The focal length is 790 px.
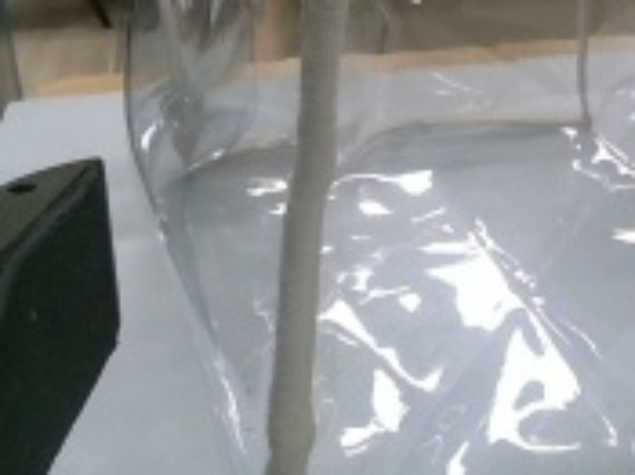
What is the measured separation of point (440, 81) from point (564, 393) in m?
0.265

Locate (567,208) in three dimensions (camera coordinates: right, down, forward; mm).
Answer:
(103, -12, 317)

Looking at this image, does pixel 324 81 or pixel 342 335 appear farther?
pixel 342 335

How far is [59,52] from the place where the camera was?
2.604m

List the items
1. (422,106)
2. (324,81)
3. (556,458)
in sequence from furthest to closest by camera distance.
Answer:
(422,106) → (556,458) → (324,81)

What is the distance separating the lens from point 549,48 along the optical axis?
0.484 metres

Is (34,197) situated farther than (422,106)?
No

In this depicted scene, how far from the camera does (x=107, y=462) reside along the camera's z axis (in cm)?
21.5

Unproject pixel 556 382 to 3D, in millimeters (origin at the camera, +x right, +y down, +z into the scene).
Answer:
(70, 42, 227)

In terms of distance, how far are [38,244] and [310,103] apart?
0.141 feet

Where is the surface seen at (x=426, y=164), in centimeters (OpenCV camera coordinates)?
(5.0, -3.3, 35.4)

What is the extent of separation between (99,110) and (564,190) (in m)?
0.259

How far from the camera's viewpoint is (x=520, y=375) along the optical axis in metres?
0.230

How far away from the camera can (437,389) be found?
0.227 metres

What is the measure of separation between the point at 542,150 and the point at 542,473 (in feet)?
0.666

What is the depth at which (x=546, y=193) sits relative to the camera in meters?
0.328

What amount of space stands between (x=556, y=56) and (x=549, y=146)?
14.4cm

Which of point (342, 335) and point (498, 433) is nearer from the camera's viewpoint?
point (498, 433)

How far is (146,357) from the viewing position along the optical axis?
0.828 ft

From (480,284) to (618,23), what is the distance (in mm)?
296

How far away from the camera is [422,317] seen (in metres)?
0.258

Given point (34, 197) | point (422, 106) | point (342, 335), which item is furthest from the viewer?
point (422, 106)

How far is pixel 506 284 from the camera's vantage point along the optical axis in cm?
27.0
